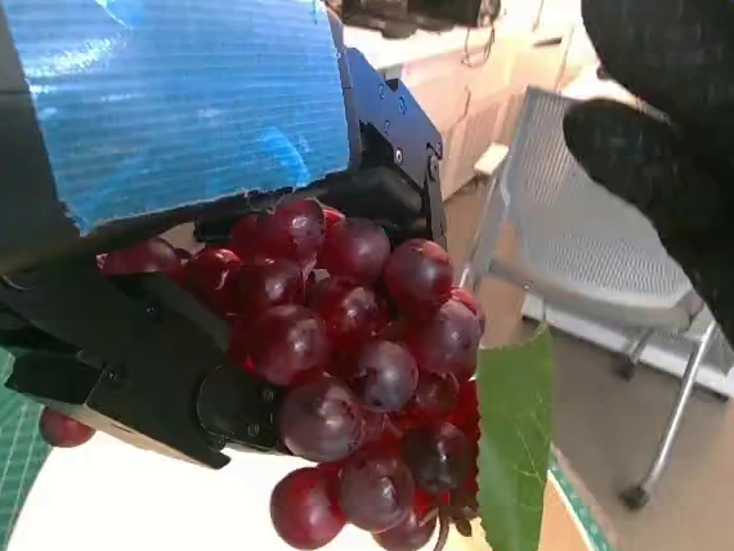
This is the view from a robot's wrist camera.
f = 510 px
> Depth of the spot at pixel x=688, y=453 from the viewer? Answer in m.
about 1.42 m
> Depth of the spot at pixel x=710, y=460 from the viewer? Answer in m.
about 1.41 m
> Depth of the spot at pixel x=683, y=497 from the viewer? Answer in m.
about 1.29 m
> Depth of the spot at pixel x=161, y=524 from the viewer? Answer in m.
about 0.25 m
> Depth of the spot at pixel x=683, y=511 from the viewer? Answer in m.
about 1.26 m
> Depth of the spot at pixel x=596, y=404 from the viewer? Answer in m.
about 1.55 m
